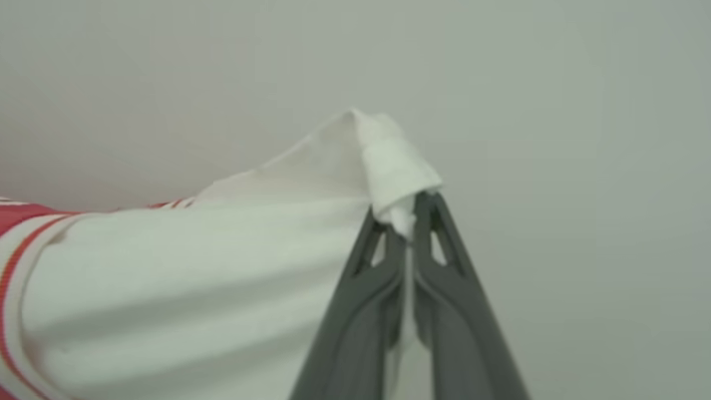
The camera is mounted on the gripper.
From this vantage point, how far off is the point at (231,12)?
28 cm.
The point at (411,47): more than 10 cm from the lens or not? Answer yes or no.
Yes.
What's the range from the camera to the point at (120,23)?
29 cm.
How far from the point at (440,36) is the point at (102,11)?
20 cm.
